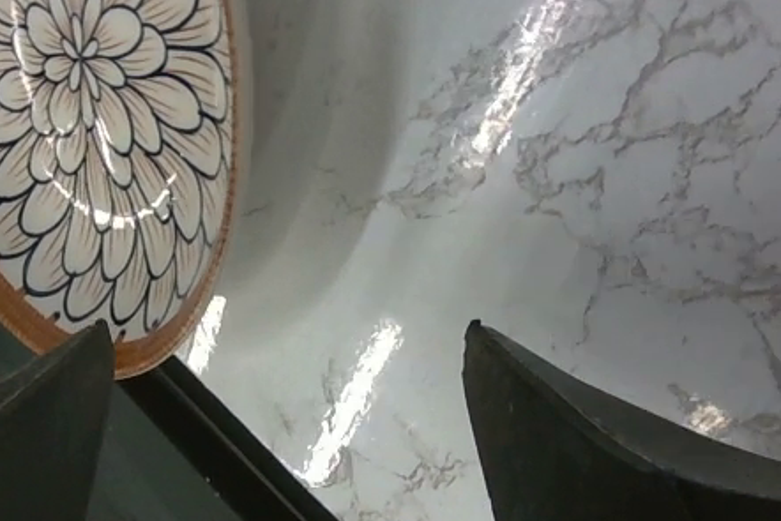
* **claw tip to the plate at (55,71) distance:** 15 centimetres
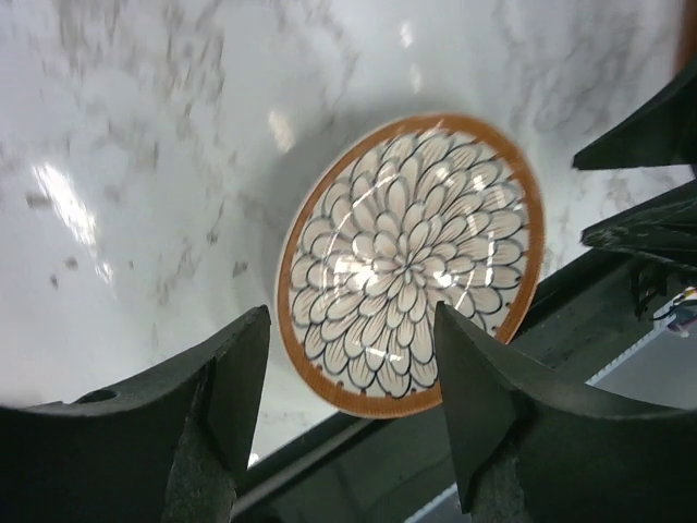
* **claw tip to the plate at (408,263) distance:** 17 centimetres
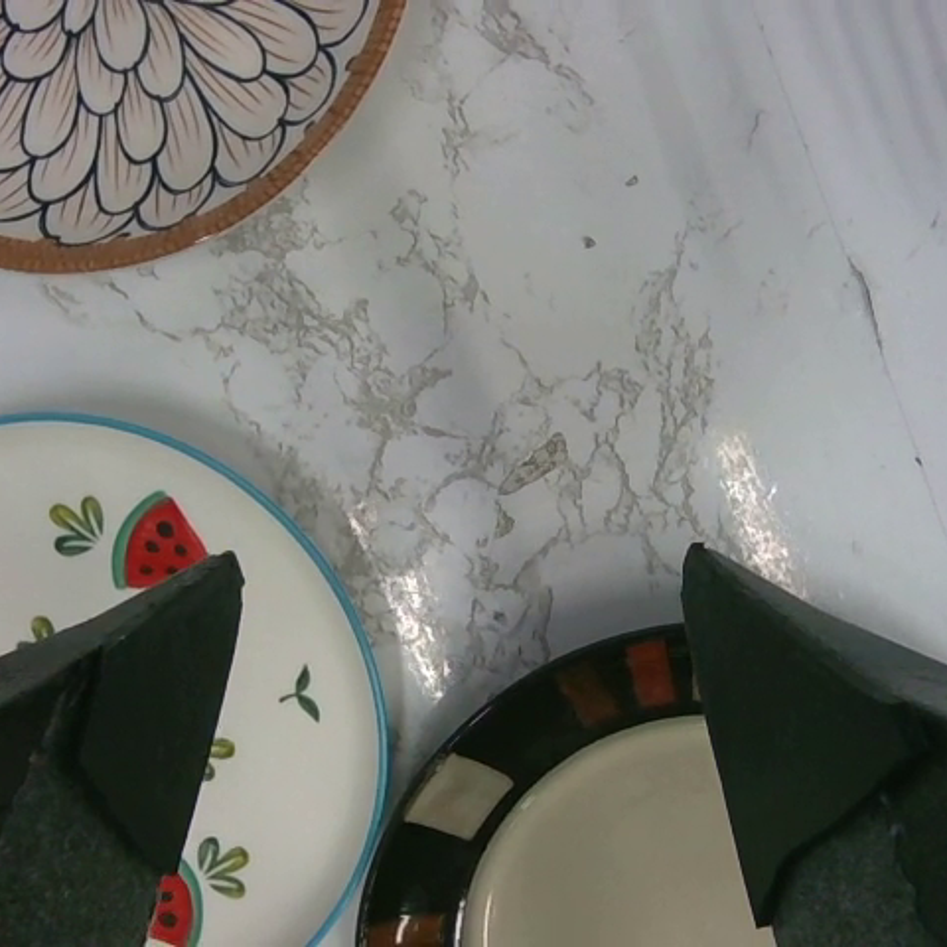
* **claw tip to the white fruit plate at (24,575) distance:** 18 centimetres
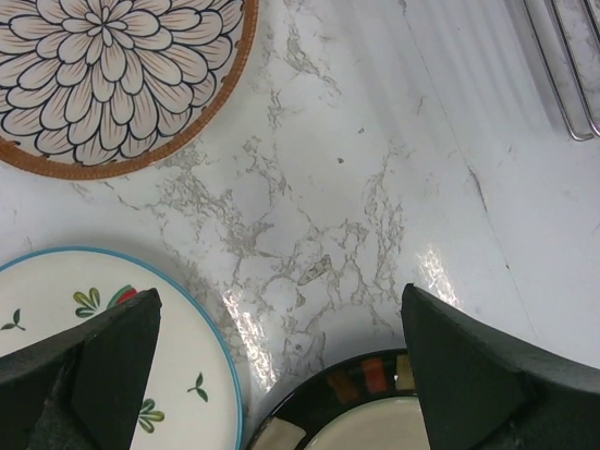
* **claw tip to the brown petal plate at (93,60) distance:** 22 centimetres
